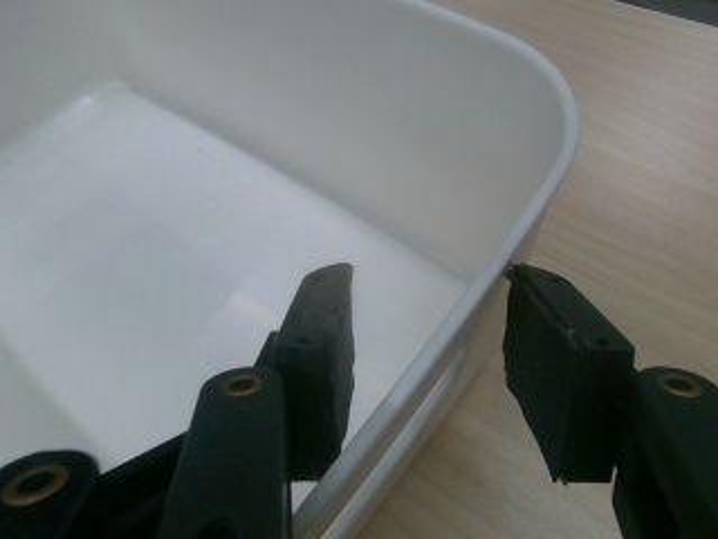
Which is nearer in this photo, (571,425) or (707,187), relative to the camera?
(571,425)

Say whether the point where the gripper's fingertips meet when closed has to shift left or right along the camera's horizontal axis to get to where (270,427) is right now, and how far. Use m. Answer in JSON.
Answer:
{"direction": "left", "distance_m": 0.026}

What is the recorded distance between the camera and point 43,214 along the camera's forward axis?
0.246 m

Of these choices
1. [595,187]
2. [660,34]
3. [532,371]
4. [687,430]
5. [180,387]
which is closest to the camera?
[687,430]

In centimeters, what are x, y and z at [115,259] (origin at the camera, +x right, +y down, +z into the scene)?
(-10.9, -0.5, 22.5)

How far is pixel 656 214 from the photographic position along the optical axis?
198 millimetres

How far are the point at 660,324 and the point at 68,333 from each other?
234 mm

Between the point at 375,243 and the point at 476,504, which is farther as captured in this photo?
the point at 375,243

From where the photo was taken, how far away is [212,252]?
220 millimetres

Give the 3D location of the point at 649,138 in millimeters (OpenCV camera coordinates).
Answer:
(137, -62, 221)

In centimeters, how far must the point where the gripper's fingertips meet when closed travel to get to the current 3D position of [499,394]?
7.4

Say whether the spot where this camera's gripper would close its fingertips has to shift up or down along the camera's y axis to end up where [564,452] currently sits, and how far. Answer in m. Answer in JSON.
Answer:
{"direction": "down", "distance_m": 0.022}

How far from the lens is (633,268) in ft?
0.609

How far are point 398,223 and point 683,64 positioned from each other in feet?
0.596

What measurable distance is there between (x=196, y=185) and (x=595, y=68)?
0.215m

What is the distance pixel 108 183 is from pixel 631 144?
0.255m

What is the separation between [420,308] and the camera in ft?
0.628

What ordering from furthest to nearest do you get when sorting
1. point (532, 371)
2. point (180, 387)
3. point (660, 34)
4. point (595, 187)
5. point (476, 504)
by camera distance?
1. point (660, 34)
2. point (595, 187)
3. point (180, 387)
4. point (476, 504)
5. point (532, 371)

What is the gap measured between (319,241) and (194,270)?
0.184ft

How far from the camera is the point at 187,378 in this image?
0.625ft

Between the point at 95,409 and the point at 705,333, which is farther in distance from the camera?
the point at 95,409

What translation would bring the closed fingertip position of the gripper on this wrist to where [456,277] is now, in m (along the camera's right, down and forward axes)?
(0.024, -0.003, 0.082)

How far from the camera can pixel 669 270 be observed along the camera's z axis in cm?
18.3

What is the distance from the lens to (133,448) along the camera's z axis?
17.7 cm

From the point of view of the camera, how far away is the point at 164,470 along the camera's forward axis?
6.4 centimetres

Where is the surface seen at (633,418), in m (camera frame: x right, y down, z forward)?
(0.040, 0.022, 0.068)
